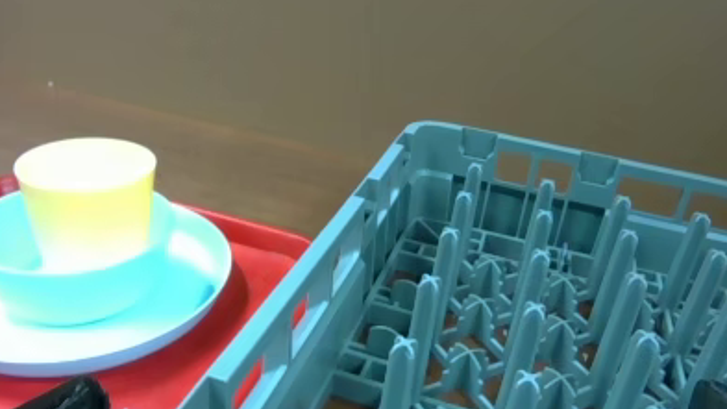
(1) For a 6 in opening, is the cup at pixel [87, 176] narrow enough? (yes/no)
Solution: Yes
